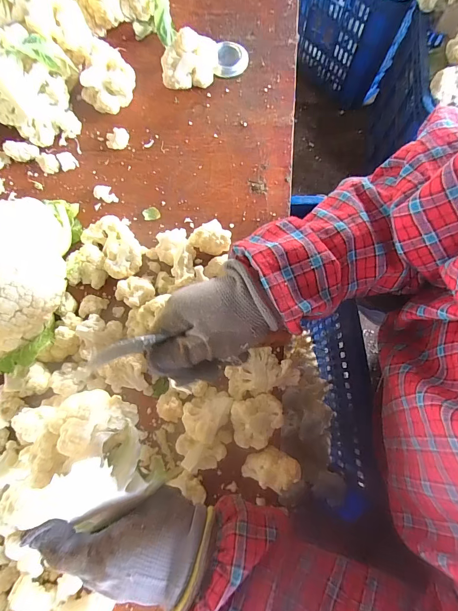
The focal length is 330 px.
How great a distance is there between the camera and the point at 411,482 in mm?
244

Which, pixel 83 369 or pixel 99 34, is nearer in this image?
pixel 83 369

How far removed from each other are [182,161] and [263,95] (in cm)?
16.0

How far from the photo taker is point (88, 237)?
418 millimetres

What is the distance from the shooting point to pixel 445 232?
0.742 feet

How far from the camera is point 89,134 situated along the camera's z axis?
1.561 feet

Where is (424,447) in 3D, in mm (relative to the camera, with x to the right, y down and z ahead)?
(135, 98, 226)

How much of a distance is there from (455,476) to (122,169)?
19.30 inches

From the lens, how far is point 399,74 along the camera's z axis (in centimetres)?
79.5

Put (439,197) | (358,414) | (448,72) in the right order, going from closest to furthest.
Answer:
(439,197), (358,414), (448,72)

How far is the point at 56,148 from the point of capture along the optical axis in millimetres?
473

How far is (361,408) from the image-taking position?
0.487 meters

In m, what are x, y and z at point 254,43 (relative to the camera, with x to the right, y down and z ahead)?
(0.040, -0.411, 0.514)

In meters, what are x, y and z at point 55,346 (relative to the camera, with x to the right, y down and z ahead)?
(-0.198, 0.047, 0.375)

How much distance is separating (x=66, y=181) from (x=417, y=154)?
432mm

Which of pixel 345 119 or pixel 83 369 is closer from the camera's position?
pixel 83 369

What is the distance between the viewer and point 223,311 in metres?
0.236

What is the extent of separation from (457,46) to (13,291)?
834 mm

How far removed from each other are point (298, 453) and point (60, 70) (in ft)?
2.251

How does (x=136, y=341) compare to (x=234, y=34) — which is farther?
(x=234, y=34)

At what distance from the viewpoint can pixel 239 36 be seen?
1.707 feet

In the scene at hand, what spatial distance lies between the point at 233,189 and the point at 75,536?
40.6 cm

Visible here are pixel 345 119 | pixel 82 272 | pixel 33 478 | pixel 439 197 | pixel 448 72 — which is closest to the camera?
pixel 439 197
